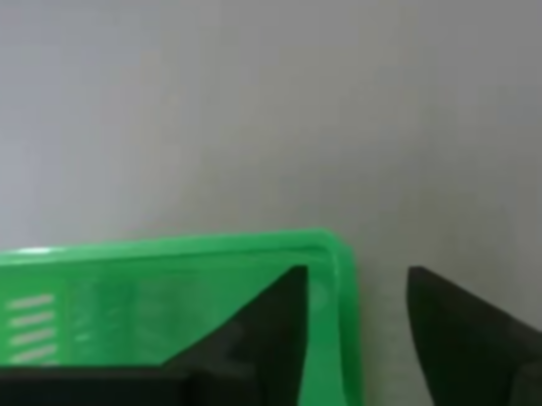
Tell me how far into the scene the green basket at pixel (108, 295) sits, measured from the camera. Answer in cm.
Roughly 17.6 centimetres
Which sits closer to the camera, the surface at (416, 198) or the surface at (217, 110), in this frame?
The surface at (416, 198)
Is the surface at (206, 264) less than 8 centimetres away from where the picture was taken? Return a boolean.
False
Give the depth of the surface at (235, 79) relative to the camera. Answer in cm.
Roughly 17.6 centimetres
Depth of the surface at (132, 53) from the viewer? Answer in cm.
Roughly 19.5 centimetres
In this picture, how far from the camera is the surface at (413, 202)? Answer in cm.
Roughly 14.8 centimetres
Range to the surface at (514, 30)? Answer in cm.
Roughly 13.8 centimetres
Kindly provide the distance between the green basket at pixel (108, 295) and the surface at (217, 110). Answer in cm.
Roughly 9.0 centimetres
